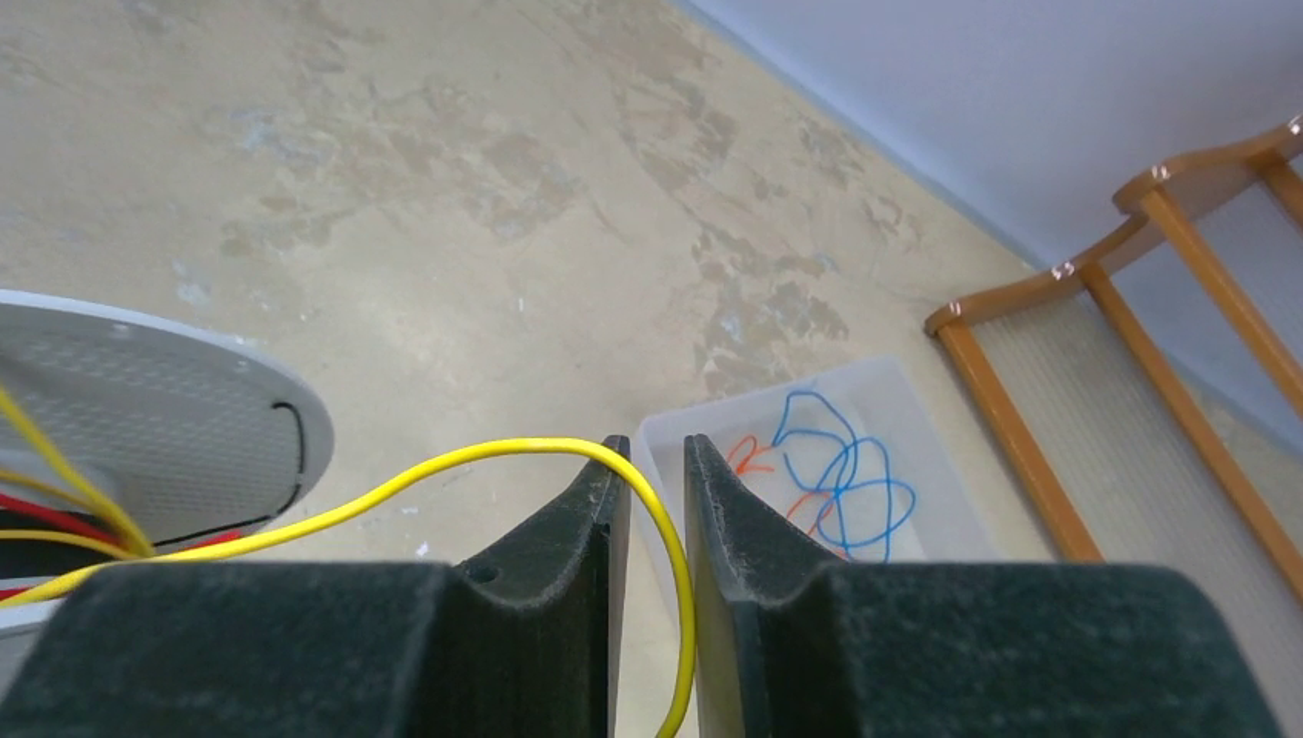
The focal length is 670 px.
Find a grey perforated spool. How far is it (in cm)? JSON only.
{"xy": [192, 423], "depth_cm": 17.0}
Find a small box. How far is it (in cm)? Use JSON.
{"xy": [825, 438], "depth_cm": 42.4}
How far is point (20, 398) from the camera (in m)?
0.142
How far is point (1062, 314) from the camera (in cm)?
53.5
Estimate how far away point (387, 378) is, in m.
0.373
